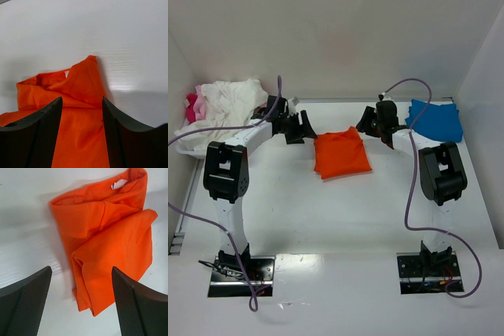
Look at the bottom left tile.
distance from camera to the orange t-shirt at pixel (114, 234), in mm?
211 mm
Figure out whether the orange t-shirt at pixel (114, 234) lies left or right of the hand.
Right
